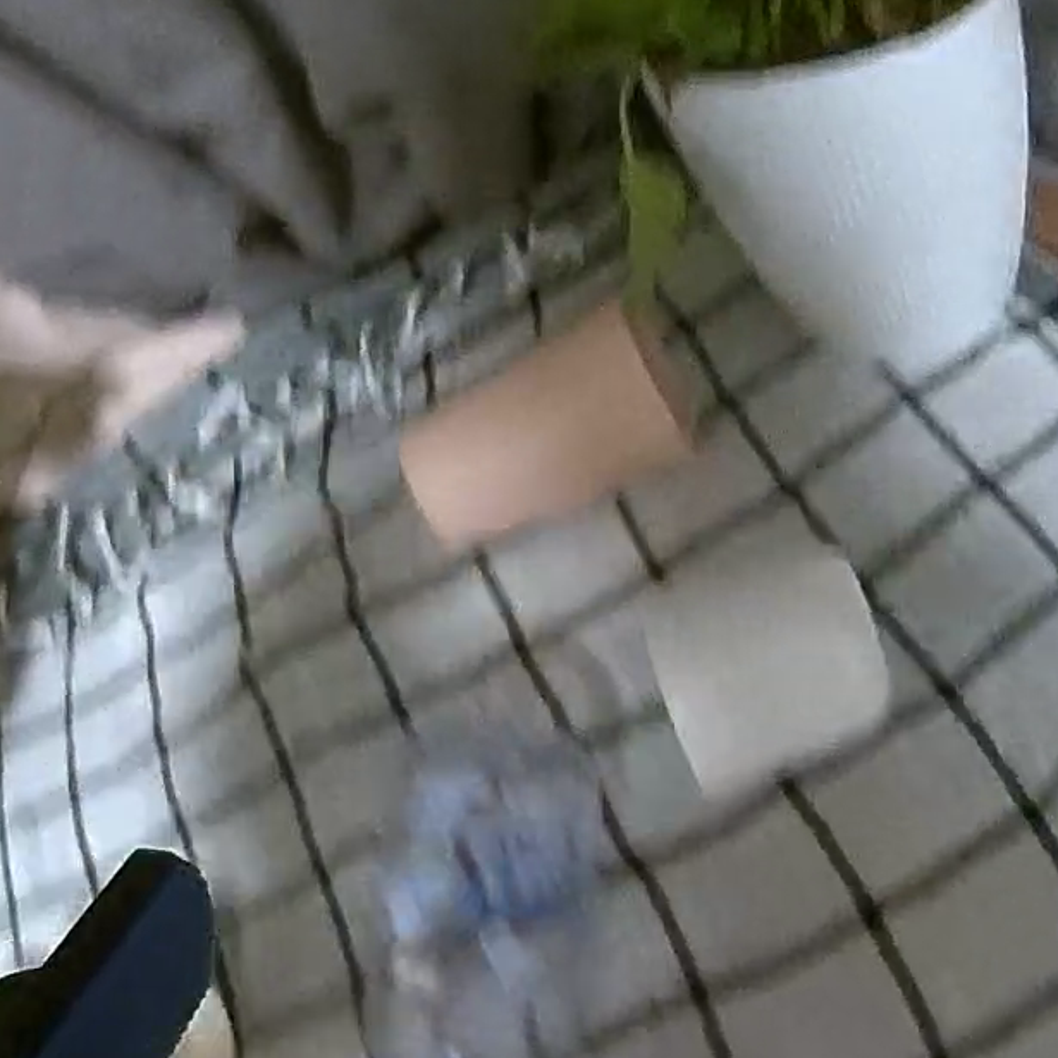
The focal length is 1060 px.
Input: In this photo, which way should my eyes move to go from the tan cup at (544, 442) to the white potted plant at (862, 184), right or left?
Output: right
Input: In the camera image, which one lacks the other on its left side: the tan cup at (544, 442) or the white cup at (768, 666)?
Output: the tan cup
Input: A card covers exactly one half of the image, left or right. Which half must it be if the white cup at (768, 666) is showing?
Output: left
Input: Should a centred tool travel away from or towards the right side of the frame to grab the white potted plant at (862, 184)?
Output: towards
